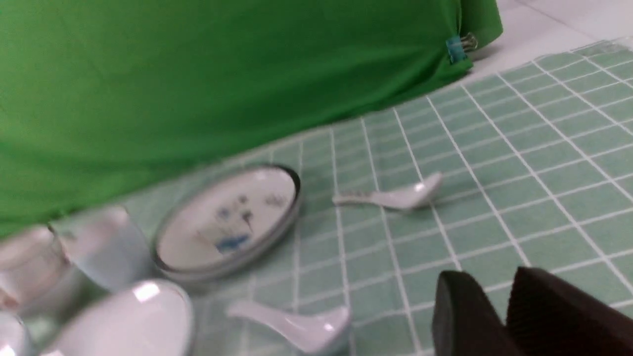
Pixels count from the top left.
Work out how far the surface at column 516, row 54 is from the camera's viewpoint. 66 cm
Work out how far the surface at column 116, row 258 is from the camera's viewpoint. 46 cm
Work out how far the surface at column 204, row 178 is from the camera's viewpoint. 69 cm
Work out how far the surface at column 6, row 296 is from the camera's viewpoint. 48 cm
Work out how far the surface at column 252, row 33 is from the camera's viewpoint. 62 cm
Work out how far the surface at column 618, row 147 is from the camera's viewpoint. 41 cm
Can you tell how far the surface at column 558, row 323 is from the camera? 9 cm
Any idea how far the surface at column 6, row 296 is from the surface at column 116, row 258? 14 cm
